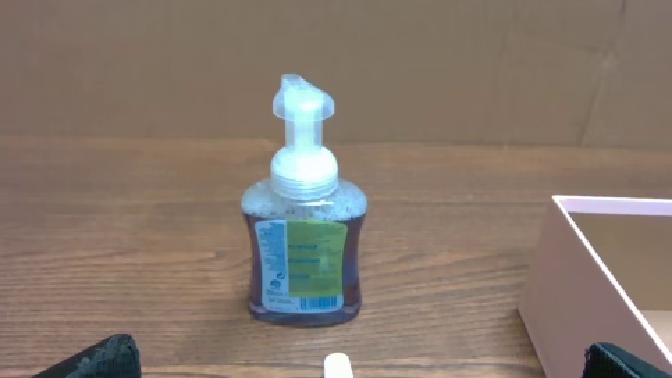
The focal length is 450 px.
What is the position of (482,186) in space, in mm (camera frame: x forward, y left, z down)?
(519, -171, -2)

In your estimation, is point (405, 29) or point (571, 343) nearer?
point (571, 343)

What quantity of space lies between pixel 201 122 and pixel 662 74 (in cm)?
62.3

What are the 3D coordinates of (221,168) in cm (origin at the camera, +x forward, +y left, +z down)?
(54.2, 13.3, -2.3)

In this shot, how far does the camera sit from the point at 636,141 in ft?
2.069

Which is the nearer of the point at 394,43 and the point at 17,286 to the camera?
the point at 17,286

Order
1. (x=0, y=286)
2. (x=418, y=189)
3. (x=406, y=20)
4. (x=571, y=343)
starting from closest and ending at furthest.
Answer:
(x=571, y=343) < (x=0, y=286) < (x=418, y=189) < (x=406, y=20)

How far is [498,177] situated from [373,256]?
23.0 centimetres

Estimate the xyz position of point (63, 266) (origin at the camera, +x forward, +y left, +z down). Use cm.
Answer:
(38.2, 22.3, 6.4)

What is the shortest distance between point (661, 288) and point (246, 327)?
0.321 meters

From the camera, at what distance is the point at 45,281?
36.6cm

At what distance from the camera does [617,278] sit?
0.332m

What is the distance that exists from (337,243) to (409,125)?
0.358 meters

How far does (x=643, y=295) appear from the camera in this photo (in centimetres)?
34.0

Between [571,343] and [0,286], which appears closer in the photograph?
[571,343]

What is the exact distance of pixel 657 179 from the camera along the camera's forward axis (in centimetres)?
54.4

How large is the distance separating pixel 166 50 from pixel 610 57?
564 mm

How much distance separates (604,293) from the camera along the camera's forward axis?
8.77 inches

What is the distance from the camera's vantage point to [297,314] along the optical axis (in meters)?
0.322

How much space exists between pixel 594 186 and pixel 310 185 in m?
0.412

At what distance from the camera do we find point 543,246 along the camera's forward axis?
11.91 inches

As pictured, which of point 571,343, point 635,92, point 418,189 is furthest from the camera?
point 635,92

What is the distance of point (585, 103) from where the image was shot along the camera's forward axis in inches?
23.71
